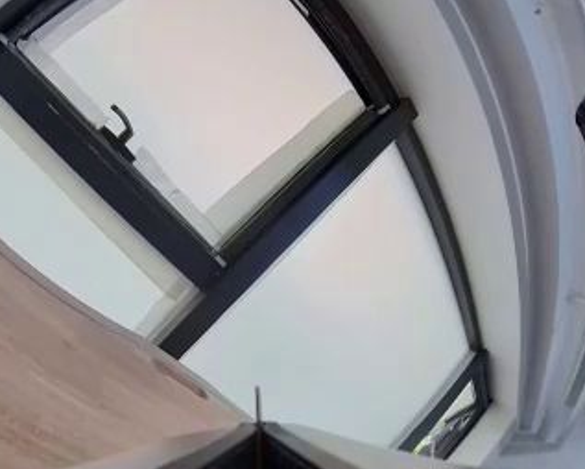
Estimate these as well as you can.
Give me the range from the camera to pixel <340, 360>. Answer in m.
1.052 m.
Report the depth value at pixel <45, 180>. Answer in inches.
20.2 in from the camera.
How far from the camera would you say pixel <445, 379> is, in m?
It's 1.534 m away.
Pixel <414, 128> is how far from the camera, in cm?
The camera is 100.1 cm from pixel <414, 128>.
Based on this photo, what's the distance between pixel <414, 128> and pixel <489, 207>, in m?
Looks like 0.398 m.
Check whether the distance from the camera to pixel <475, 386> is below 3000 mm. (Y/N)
Y
